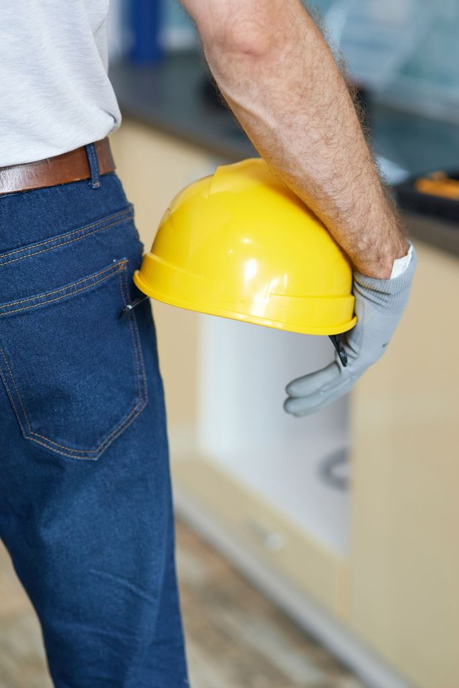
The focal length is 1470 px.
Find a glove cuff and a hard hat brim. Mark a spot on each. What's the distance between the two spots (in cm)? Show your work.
Glove cuff: pixel (389, 283), depth ≈ 169.5 cm
Hard hat brim: pixel (239, 315), depth ≈ 161.8 cm
Gap across the image ≈ 17.8 cm
Depth gap = 169.5 - 161.8 = 7.7 cm
Distance = √(gap across the image² + depth gap²) = √(17.8² + 7.7²) = 19.4 cm
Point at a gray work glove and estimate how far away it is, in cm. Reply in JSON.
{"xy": [356, 342], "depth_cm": 175.2}
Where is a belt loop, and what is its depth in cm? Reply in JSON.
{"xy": [94, 166], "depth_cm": 167.8}
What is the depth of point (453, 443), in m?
2.221
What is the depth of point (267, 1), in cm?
151.3
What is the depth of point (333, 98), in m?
1.588
